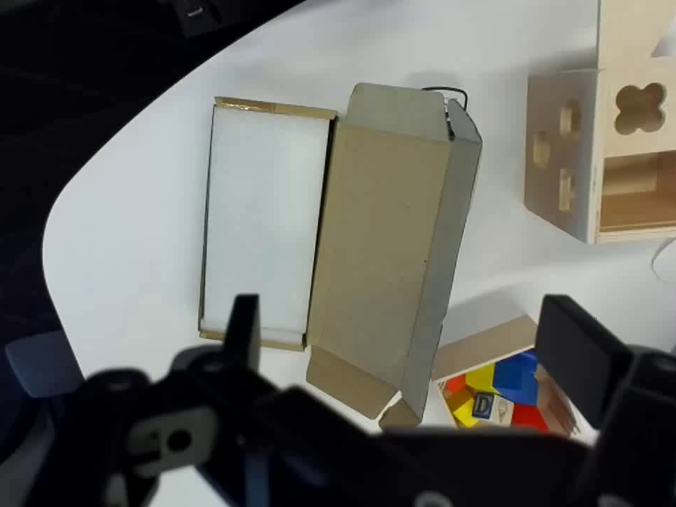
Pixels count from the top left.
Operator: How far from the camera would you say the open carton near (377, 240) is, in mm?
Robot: 491 mm
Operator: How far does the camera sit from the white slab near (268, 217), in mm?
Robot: 537 mm
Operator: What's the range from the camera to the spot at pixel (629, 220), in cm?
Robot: 47.6 cm
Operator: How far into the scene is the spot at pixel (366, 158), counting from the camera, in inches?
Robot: 19.3 in
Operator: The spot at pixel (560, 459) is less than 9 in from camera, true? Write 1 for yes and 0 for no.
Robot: 1
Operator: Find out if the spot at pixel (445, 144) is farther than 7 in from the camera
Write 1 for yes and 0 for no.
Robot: 1
